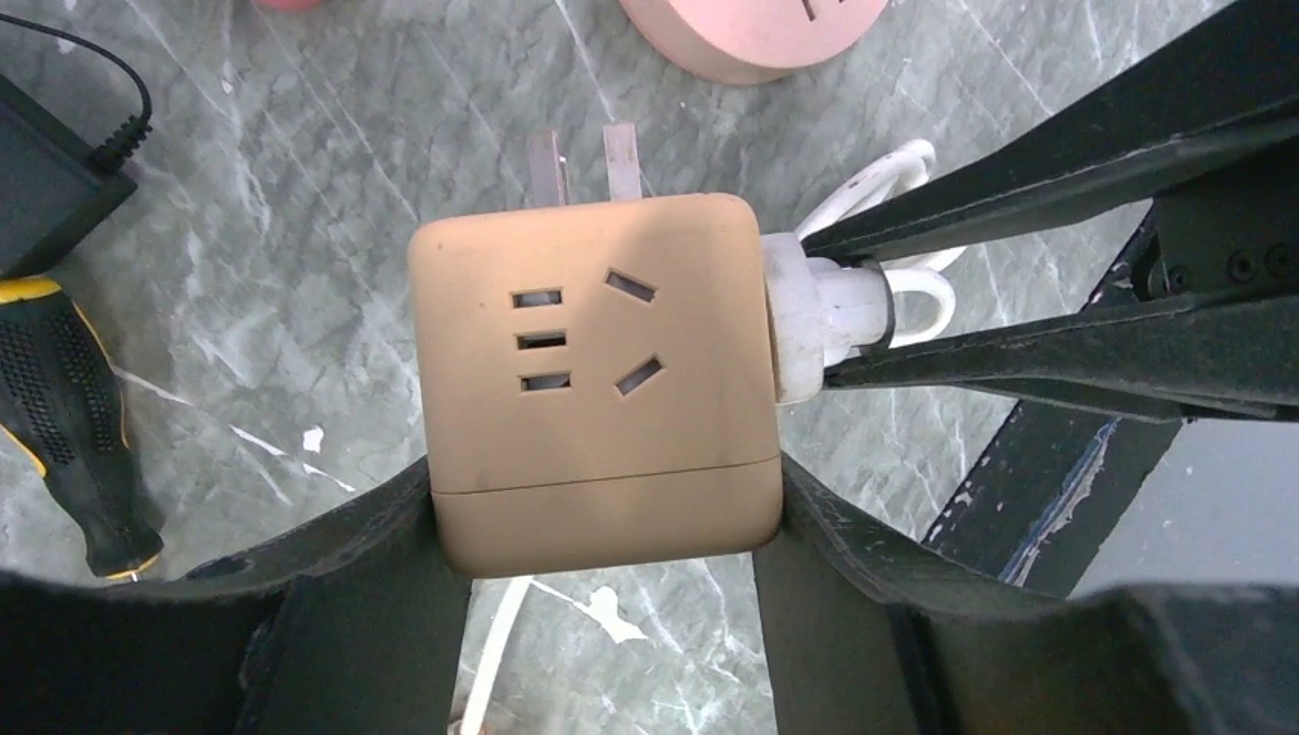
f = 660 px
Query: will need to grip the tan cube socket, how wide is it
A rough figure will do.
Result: 2 inches
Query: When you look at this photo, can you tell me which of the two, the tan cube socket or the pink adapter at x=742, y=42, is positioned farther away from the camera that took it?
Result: the pink adapter
